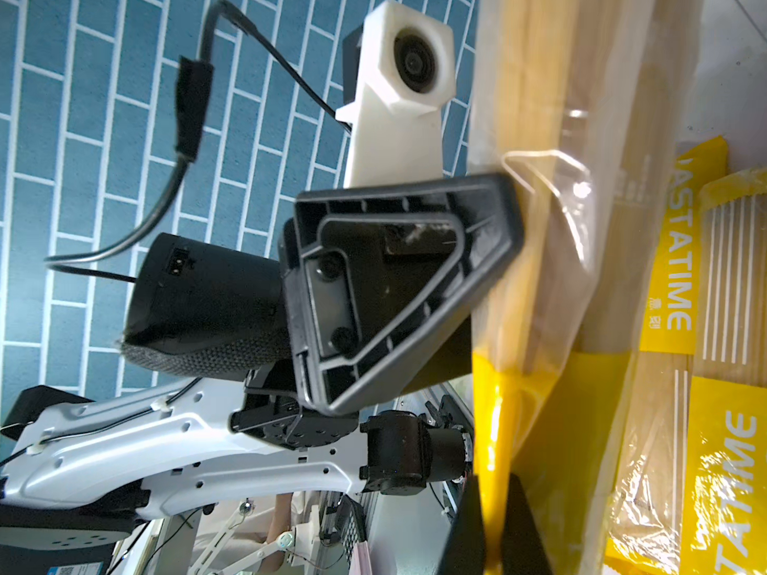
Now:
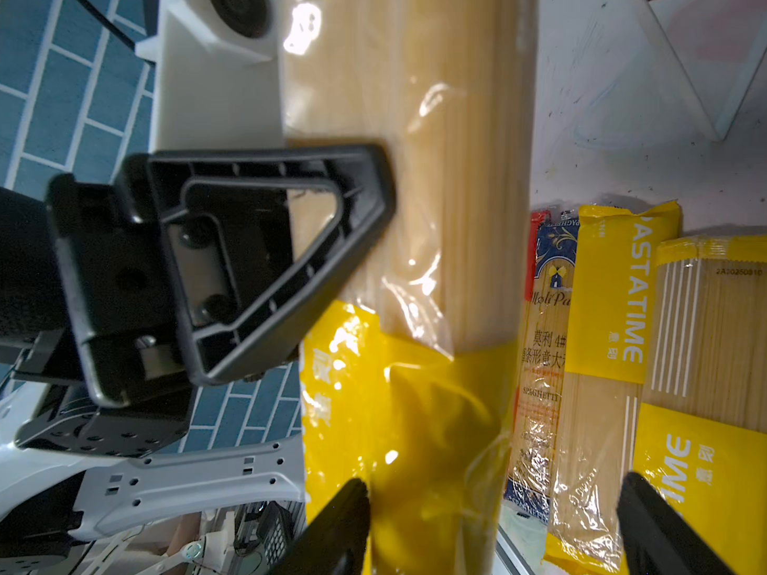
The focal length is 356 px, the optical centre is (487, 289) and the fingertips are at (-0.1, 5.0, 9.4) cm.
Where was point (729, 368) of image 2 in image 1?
out of view
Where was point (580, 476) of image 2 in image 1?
[627, 464]
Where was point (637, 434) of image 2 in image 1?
[690, 413]
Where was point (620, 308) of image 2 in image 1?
[660, 269]
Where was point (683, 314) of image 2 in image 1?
[738, 266]
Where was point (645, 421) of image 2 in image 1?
[698, 398]
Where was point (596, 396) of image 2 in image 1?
[639, 372]
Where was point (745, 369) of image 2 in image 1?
out of view
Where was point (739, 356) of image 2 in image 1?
out of view
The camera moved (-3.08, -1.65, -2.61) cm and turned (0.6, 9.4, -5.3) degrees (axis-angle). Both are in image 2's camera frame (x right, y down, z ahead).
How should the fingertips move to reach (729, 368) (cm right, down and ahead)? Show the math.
Match in image 1: out of view, so can't triangulate
Depth ≈ 24.3 cm
Right of the camera ≈ 16.5 cm
Down from the camera ≈ 5.0 cm
From the fingertips = (right, down, depth) - fingertips = (16.5, 5.0, 24.3) - (-0.1, 5.0, 9.4) = (16.6, 0.0, 14.9) cm
Would closing now pinch that exact spot? no
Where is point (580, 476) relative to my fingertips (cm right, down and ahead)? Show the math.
Match in image 1: (627, 464)
Lens distortion: small
Without the rotation = (627, 464) rotated by (-0.6, -9.4, 5.3) degrees = (548, 470)
Disparity in x = 548 - 580 = -32 px
Pixels from centre = 548 - 487 = 61 px
Depth = (focal length * move right - pixels from centre * move ahead) / disparity = (356 * (-3.08) - 61 * (-2.61)) / (-32) = (-1096.48 - (-159.21)) / (-32) = -937.27 / (-32) = 29.3 cm
Right of the camera ≈ 7.6 cm
Down from the camera ≈ 14.4 cm
From the fingertips = (right, down, depth) - fingertips = (7.6, 14.4, 29.3) - (-0.1, 5.0, 9.4) = (7.7, 9.4, 19.9) cm
Would closing now pinch that exact spot? no
